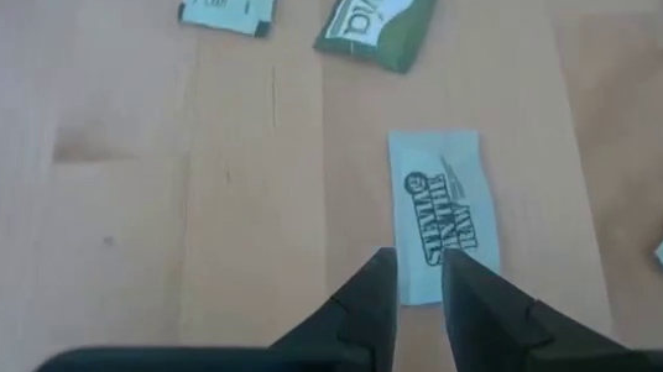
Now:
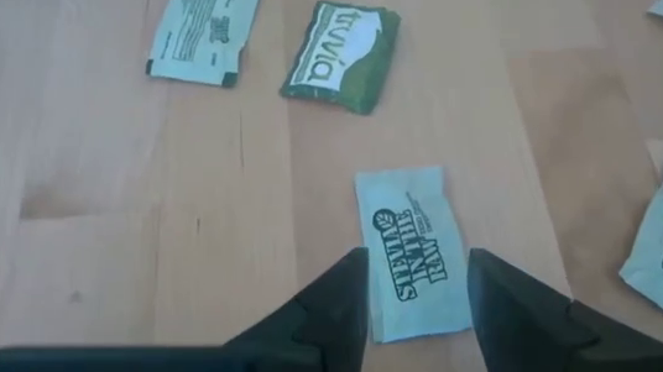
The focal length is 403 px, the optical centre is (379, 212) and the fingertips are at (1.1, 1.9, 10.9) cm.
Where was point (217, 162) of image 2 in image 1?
[248, 114]
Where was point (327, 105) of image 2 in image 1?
[362, 61]
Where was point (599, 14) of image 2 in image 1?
out of view
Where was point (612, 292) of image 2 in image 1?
[646, 271]
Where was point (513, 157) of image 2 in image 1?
[553, 128]
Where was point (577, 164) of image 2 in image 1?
[619, 139]
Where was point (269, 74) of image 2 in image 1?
[303, 25]
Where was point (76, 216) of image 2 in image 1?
[107, 162]
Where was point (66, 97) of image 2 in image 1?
[96, 38]
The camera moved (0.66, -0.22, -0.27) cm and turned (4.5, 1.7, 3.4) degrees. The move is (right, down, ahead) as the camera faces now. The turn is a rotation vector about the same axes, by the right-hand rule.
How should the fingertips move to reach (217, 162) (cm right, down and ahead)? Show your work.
In image 1: (248, 114)
Lens distortion: small
Without the rotation = (248, 114) rotated by (-4.5, -1.7, -3.4) degrees = (232, 154)
Disparity in x = 232 - 217 = 15 px
Pixels from centre = 232 - 379 = -147 px
Depth = (focal length × move right - pixels from centre × move ahead) / disparity = (403 × 0.66 - (-147) × (-0.27)) / 15 = (265.98 - 39.69) / 15 = 226.29 / 15 = 15.1 cm
Right of the camera = (x - centre x) × depth / focal length = (217 - 379) × 15.1 / 403 = -6.1 cm
Down from the camera = (y - centre y) × depth / focal length = (162 - 212) × 15.1 / 403 = -1.9 cm
Offset = (right, down, depth) - fingertips = (-6.1, -1.9, 15.1) - (1.1, 1.9, 10.9) = (-7.2, -3.8, 4.2) cm
Would closing now pinch that exact spot? no
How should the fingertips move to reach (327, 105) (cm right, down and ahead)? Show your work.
In image 1: (362, 61)
Lens distortion: small
Without the rotation = (362, 61) rotated by (-4.5, -1.7, -3.4) degrees = (343, 97)
Disparity in x = 343 - 327 = 16 px
Pixels from centre = 343 - 379 = -36 px
Depth = (focal length × move right - pixels from centre × move ahead) / disparity = (403 × 0.66 - (-36) × (-0.27)) / 16 = (265.98 - 9.72) / 16 = 256.26 / 16 = 16.0 cm
Right of the camera = (x - centre x) × depth / focal length = (327 - 379) × 16.0 / 403 = -2.1 cm
Down from the camera = (y - centre y) × depth / focal length = (105 - 212) × 16.0 / 403 = -4.2 cm
Offset = (right, down, depth) - fingertips = (-2.1, -4.2, 16.0) - (1.1, 1.9, 10.9) = (-3.2, -6.1, 5.1) cm
Would closing now pinch that exact spot? no
